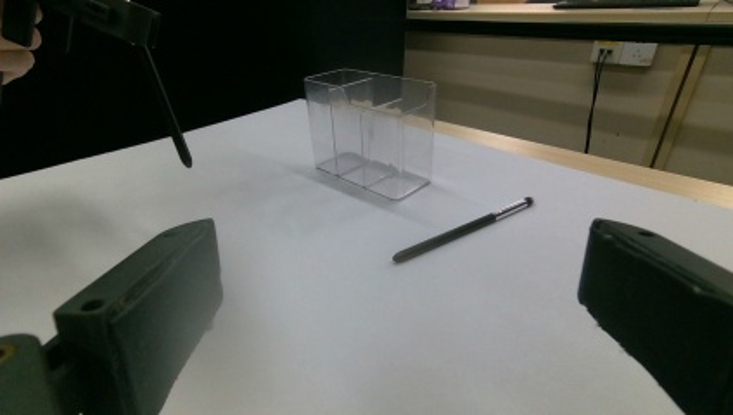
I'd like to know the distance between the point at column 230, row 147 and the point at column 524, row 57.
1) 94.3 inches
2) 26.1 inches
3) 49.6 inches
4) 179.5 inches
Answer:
3
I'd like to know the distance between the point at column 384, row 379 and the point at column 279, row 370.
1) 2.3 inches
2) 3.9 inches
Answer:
1
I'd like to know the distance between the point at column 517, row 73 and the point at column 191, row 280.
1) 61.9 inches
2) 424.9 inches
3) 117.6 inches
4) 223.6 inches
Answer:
1
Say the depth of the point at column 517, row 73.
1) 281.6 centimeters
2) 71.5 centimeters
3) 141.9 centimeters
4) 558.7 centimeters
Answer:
3
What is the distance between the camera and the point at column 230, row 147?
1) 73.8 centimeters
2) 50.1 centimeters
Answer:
2
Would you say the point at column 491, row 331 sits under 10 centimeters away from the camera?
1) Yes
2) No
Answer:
2
